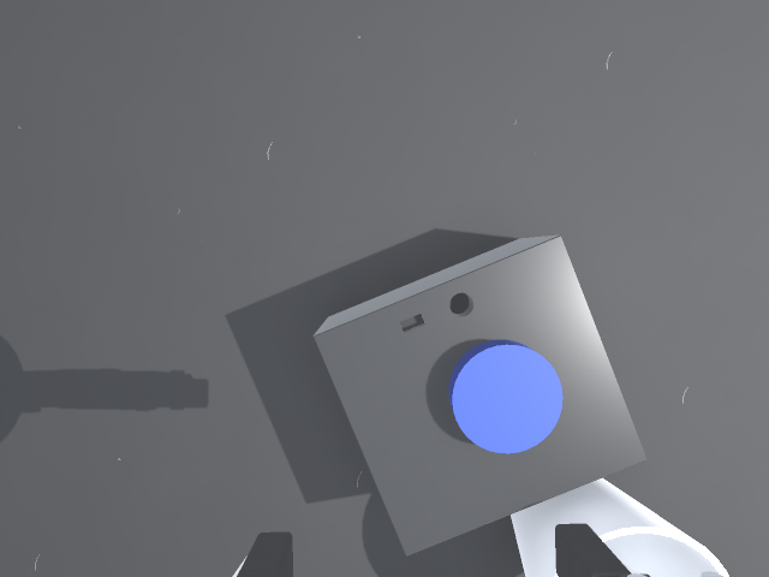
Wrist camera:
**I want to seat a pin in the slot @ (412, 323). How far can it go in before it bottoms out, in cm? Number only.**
0.5

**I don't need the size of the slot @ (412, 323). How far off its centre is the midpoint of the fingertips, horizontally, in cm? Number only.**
4.5

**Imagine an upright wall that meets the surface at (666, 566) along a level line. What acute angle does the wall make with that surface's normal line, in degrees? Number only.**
83

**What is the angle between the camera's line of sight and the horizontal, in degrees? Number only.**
86

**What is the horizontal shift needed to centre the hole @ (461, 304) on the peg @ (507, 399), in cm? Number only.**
4.4

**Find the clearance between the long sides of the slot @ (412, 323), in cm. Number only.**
0.5

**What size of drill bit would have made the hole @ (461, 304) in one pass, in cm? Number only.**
1.1

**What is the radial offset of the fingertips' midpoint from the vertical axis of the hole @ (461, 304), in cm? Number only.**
5.9

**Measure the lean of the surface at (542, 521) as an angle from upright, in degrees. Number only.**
7

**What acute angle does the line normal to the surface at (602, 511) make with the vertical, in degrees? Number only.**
83

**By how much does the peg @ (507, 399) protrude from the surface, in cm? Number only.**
1.4

